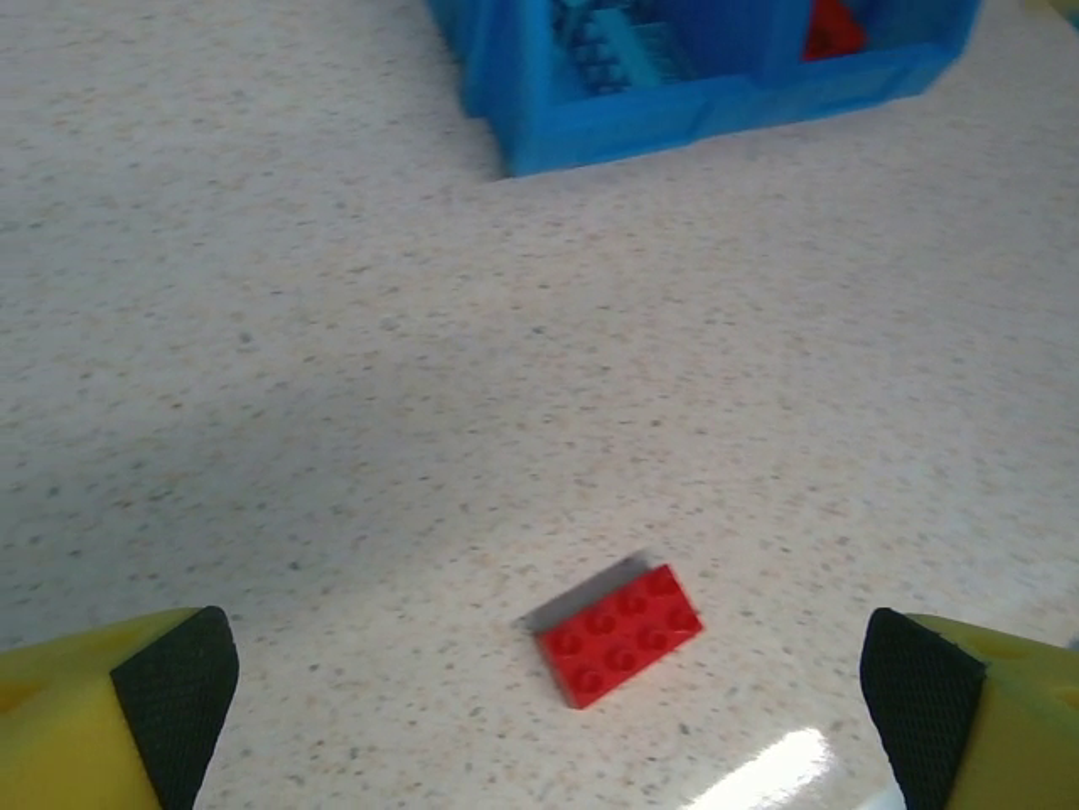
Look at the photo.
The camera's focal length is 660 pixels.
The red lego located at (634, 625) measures 3 centimetres across.
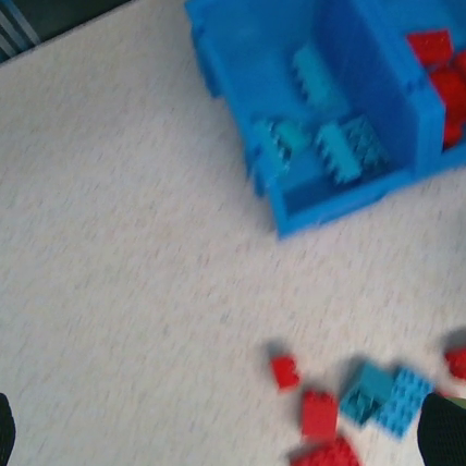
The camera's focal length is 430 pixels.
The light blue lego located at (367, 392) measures 4 centimetres across.
